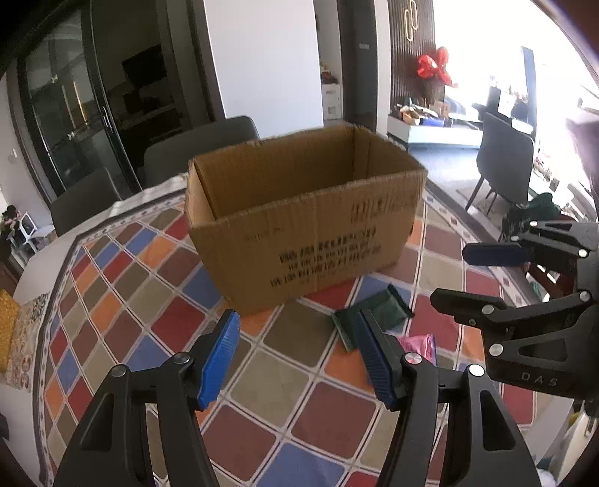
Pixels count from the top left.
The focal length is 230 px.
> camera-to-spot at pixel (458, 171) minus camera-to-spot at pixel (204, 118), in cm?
67.7
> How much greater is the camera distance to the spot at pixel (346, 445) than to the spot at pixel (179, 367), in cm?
9.4
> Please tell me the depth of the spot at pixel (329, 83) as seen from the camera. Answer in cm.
270.7
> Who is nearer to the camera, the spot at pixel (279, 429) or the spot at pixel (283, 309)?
spot at pixel (279, 429)
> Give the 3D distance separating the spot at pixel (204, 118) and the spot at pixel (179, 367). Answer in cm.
154.9
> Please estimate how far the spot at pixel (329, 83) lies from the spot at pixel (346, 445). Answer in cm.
375.3
